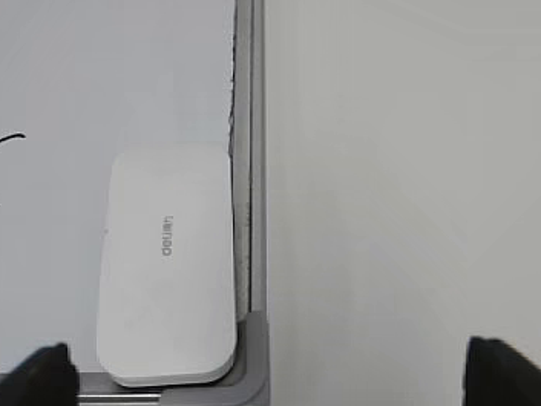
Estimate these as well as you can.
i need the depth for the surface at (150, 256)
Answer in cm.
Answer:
36.3 centimeters.
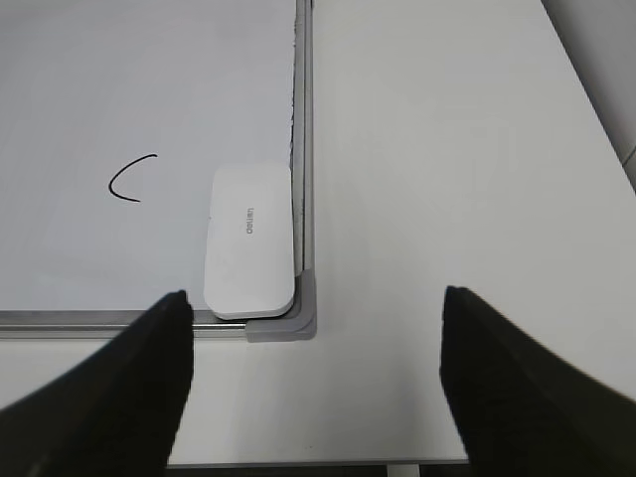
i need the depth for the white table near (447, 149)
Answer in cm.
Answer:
43.8 centimeters.
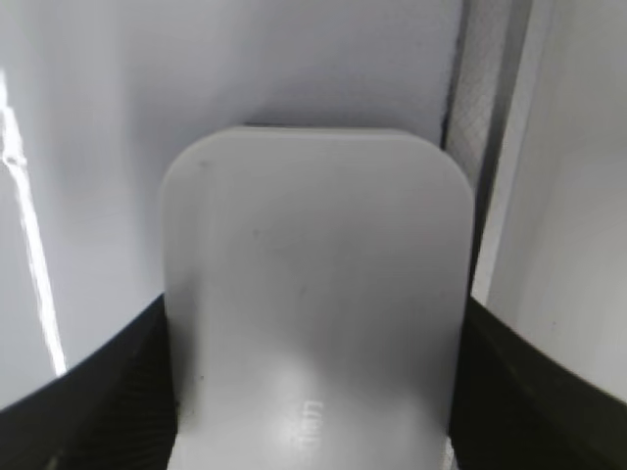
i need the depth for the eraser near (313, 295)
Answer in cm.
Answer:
10.3 centimeters.
